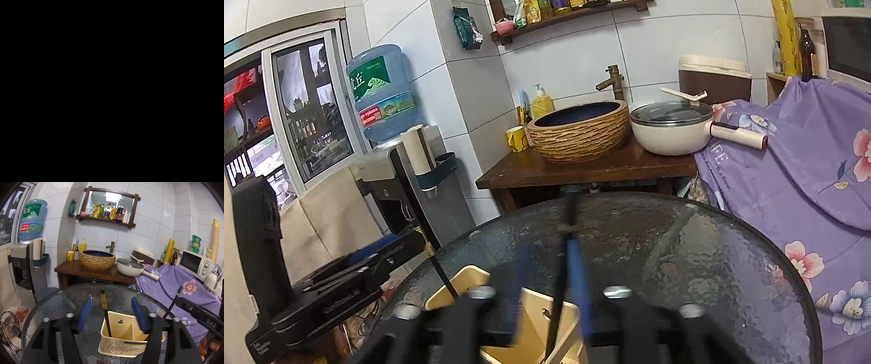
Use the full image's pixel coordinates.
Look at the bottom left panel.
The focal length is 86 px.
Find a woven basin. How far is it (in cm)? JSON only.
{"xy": [97, 260], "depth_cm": 72.7}
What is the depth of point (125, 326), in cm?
20.2
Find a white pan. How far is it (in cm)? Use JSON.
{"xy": [130, 267], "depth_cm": 75.9}
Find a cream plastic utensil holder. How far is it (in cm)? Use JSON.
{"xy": [123, 342], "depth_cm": 13.3}
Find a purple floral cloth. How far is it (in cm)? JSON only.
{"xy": [181, 294], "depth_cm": 60.7}
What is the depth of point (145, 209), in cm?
88.9
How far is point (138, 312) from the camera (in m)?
0.086
